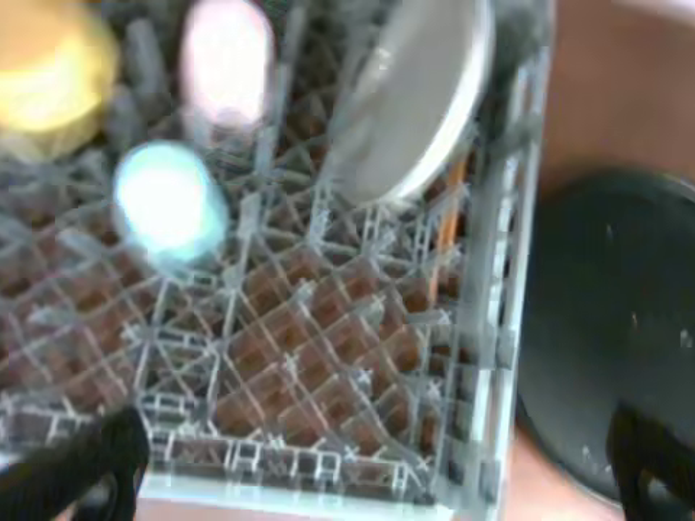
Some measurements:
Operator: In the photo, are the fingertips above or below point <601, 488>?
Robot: The fingertips appear above point <601, 488> in the photo.
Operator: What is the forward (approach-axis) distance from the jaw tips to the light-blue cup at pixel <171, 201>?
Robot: That'd be 21.8 centimeters.
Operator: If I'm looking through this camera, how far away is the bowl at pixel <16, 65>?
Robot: 30.8 centimeters, roughly.
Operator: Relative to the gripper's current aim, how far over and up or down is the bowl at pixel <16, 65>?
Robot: Shift it 24.1 centimeters to the left and 5.3 centimeters up.
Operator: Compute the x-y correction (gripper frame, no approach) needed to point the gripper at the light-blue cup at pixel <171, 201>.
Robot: In the gripper's own frame, pointing the fingers straight at the light-blue cup at pixel <171, 201> calls for a shift of 13.5 centimeters to the left and 2.6 centimeters down.
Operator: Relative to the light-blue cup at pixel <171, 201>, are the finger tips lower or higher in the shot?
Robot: The finger tips are lower in the shot.
